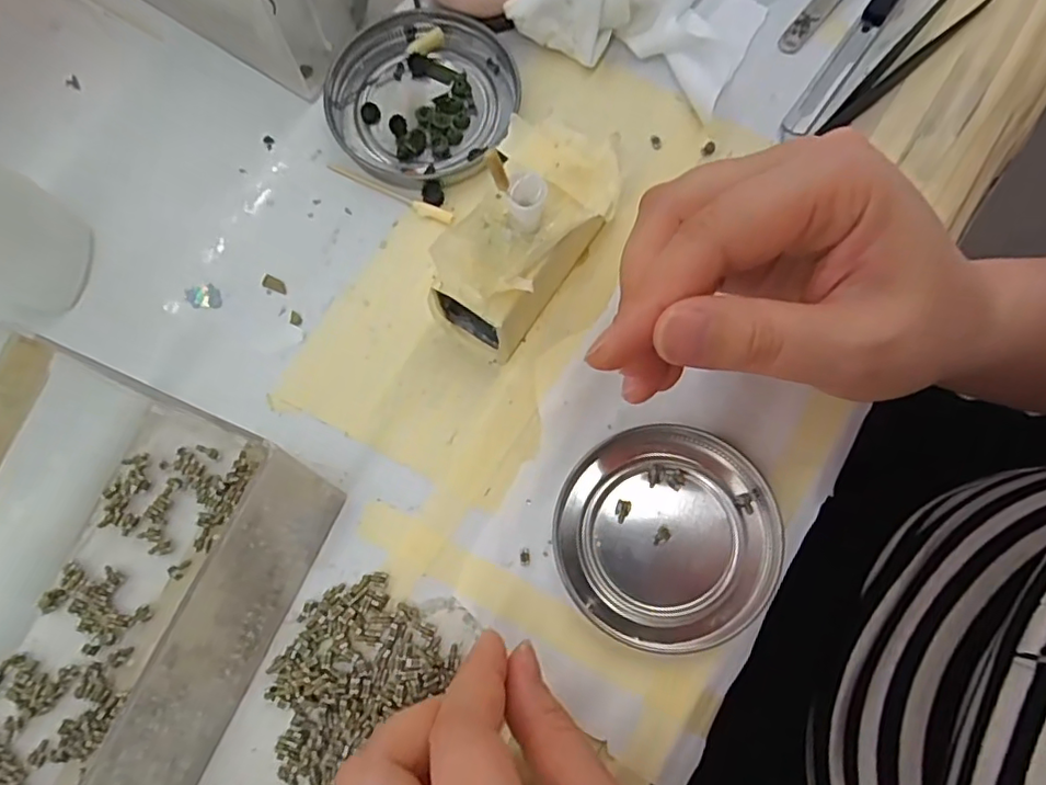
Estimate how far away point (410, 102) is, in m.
0.259
